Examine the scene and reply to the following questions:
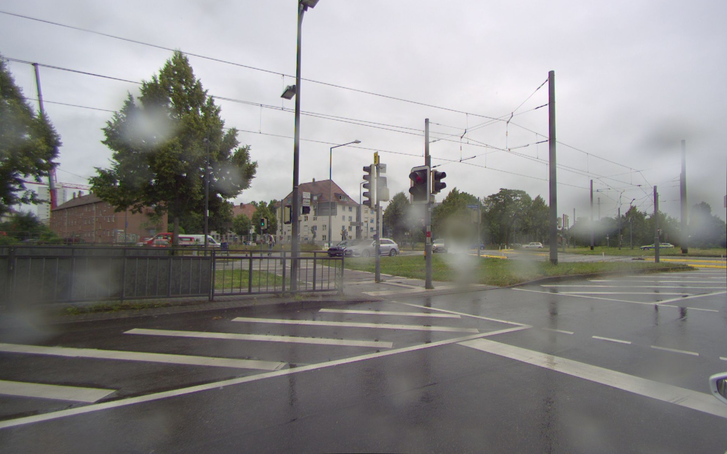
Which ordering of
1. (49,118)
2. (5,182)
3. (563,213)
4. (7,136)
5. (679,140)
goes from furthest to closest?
(563,213) > (679,140) > (49,118) > (5,182) > (7,136)

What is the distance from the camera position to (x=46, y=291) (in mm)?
5854

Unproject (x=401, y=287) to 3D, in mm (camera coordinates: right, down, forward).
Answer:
(923, 1452, 9799)

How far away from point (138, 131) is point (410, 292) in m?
25.3

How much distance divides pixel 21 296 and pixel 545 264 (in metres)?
14.7

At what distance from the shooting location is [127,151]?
26.6 meters

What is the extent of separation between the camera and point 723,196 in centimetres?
2497

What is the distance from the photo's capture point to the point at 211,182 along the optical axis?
3279cm

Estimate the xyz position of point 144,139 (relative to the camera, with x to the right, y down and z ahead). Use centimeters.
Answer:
(-1539, -601, 2589)

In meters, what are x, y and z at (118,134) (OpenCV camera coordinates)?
(-17.48, -6.45, 26.30)

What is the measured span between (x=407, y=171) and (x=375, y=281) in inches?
130

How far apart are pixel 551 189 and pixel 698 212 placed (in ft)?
257

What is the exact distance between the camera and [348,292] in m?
8.68

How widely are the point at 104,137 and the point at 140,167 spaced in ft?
9.73

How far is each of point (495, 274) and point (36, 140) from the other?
88.6ft

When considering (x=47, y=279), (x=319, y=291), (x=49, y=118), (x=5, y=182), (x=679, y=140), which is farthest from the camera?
(x=679, y=140)

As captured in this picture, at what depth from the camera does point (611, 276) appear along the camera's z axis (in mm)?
12181

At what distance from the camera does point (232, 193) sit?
33.2m

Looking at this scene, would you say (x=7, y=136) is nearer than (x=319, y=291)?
No

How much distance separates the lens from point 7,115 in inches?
855

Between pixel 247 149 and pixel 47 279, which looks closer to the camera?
pixel 47 279

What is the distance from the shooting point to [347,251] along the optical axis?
26272mm

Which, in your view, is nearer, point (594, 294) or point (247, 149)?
point (594, 294)
